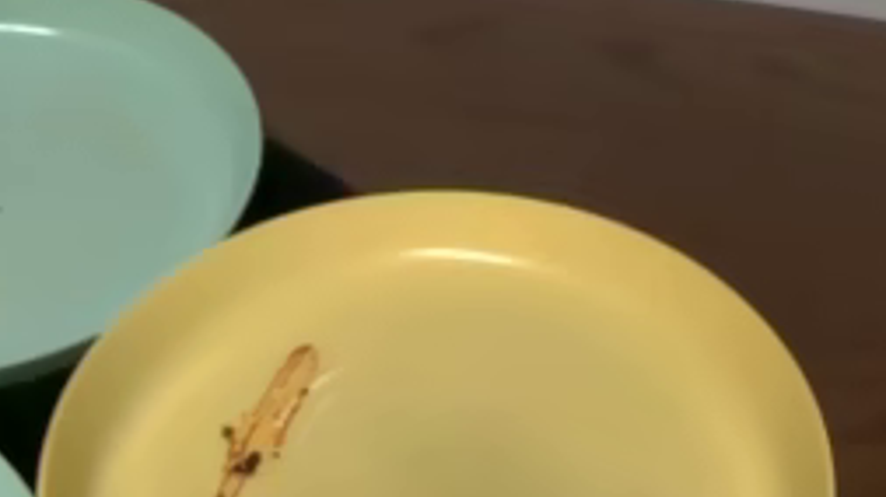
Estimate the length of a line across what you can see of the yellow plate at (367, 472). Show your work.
Physical size ≈ 18.2 cm
Edges: (43, 472), (831, 472)
Size in the image = 831 - 43 = 788 px
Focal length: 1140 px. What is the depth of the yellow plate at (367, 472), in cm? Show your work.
Depth = focal length × physical size / size in the image = 1140 × 18.2 / 788 = 26.3 cm
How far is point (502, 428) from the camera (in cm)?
30.0
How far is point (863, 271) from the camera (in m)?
0.415
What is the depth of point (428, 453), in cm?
29.4
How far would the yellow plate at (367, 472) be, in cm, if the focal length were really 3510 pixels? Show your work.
Depth = focal length × physical size / size in the image = 3510 × 18.2 / 788 = 81.1 cm
